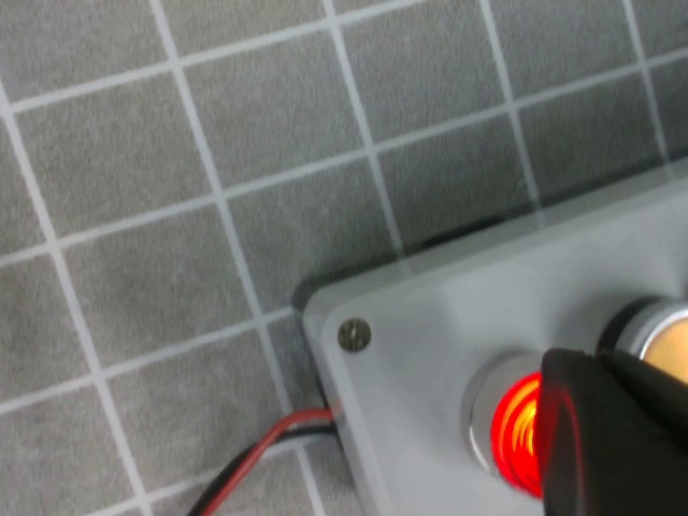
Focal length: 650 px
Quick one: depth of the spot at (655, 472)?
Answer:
I'd say 0.080 m.
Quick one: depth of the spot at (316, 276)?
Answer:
I'd say 0.191 m.
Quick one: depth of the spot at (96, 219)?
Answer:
I'd say 0.181 m.
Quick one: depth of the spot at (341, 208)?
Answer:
I'd say 0.191 m.
